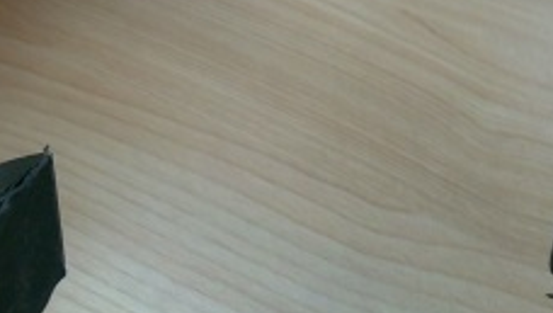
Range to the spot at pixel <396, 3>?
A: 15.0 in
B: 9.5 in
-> B
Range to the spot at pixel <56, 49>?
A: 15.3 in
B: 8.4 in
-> B
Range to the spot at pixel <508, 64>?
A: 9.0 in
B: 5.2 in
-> A
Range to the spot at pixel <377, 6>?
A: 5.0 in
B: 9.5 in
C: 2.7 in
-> B
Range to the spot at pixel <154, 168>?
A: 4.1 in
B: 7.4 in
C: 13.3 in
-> B
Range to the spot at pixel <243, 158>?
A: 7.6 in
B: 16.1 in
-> A
